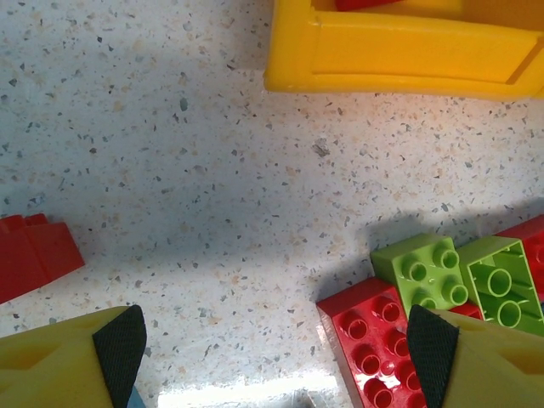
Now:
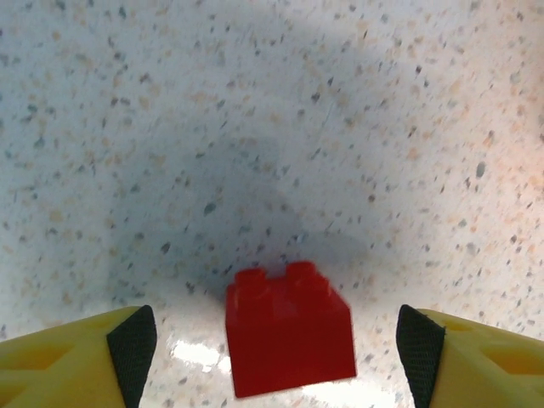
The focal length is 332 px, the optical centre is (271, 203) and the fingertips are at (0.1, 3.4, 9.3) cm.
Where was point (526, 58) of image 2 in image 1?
[191, 9]
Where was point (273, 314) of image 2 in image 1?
out of view
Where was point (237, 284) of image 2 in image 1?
out of view
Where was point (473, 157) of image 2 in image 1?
[173, 96]
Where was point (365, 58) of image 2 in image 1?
[47, 41]
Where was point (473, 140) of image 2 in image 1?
[168, 83]
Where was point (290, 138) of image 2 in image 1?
[1, 120]
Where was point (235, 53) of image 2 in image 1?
out of view
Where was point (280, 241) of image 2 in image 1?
[21, 206]
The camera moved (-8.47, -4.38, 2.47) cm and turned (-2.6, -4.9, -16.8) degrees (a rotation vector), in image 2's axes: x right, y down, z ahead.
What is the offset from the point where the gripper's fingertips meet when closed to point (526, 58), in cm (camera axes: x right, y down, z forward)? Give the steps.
Match in image 1: (191, 9)
Lens distortion: small
Corrected for the turn = (191, 9) rotated by (2.6, 4.9, 16.8) degrees = (281, -21)
Parallax in x = 281 − 526 = -245 px
Pixels from centre = 281 − 271 = 10 px
Depth = (focal length × move right − pixels from centre × move ahead) ÷ parallax = (332 × (-8.47) − 10 × 2.47) ÷ (-245) = (-2812.04 − 24.7) ÷ (-245) = -2836.74 ÷ (-245) = 11.6 cm
Right of the camera = (x − centre x) × depth ÷ focal length = (526 − 271) × 11.6 ÷ 332 = 8.9 cm
Down from the camera = (y − centre y) × depth ÷ focal length = (58 − 203) × 11.6 ÷ 332 = -5.1 cm
From the fingertips = (right, down, depth) − fingertips = (8.9, -5.1, 11.6) − (0.1, 3.4, 9.3) = (8.8, -8.5, 2.3) cm
Would the fingertips close on that exact spot? no
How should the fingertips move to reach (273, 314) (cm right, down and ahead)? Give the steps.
Match in image 1: out of view, so can't triangulate
Depth ≈ 8.2 cm
Right of the camera = (x − centre x) × depth ÷ focal length = (273 − 271) × 8.2 ÷ 332 = 0.0 cm
Down from the camera = (y − centre y) × depth ÷ focal length = (314 − 203) × 8.2 ÷ 332 = 2.7 cm
From the fingertips = (right, down, depth) − fingertips = (0.0, 2.7, 8.2) − (0.1, 3.4, 9.3) = (-0.1, -0.7, -1.1) cm
Would the fingertips close on that exact spot? maybe
